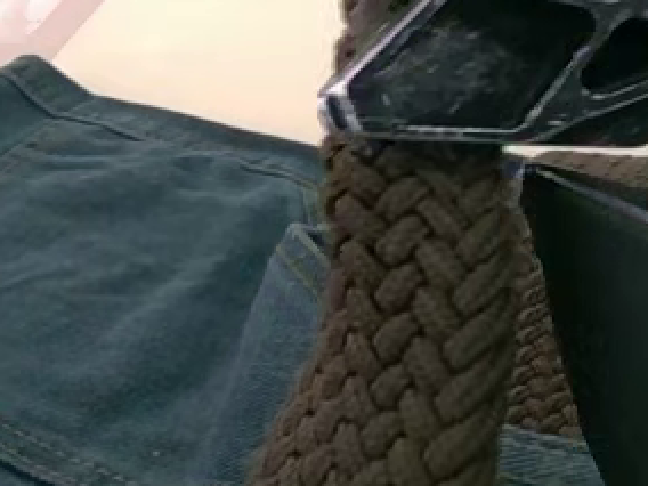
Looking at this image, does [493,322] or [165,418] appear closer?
[493,322]

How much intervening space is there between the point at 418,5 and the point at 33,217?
0.796 feet

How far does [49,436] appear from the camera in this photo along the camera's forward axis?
8.53 inches

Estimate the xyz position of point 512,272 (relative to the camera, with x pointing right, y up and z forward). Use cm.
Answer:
(1.9, -0.3, 9.7)

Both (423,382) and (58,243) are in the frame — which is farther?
(58,243)

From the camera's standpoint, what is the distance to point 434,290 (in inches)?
3.72

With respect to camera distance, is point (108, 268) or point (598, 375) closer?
point (598, 375)

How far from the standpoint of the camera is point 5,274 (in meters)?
0.277

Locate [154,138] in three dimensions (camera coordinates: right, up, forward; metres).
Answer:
(-0.068, 0.042, 0.354)

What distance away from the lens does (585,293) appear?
95mm

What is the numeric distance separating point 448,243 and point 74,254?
214 mm

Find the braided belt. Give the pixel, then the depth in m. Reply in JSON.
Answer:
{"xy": [414, 350], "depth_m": 0.094}

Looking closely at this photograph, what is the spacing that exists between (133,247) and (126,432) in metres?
0.086

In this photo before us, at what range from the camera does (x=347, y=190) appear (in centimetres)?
10.0

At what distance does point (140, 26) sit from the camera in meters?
0.476

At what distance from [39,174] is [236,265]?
0.335 feet

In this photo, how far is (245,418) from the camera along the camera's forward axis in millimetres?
212

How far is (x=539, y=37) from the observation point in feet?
0.302
